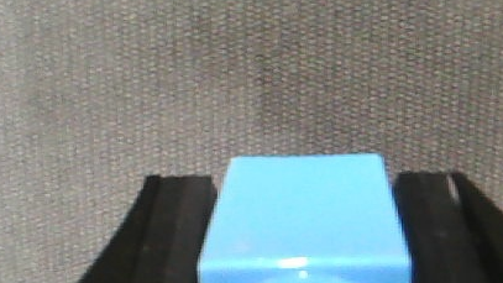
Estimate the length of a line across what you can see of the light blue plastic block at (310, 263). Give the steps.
True size ≈ 2.8 cm
Opposite edges: (199, 263), (410, 263)
Size in pixels = 410 − 199 = 211 px
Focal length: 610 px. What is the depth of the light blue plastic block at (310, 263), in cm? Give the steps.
Depth = focal length × true size ÷ size in pixels = 610 × 2.8 ÷ 211 = 8.1 cm
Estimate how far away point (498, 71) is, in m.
0.158
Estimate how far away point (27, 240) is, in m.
0.171
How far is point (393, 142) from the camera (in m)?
0.163
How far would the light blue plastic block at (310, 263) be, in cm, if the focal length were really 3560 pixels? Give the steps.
Depth = focal length × true size ÷ size in pixels = 3560 × 2.8 ÷ 211 = 47.2 cm
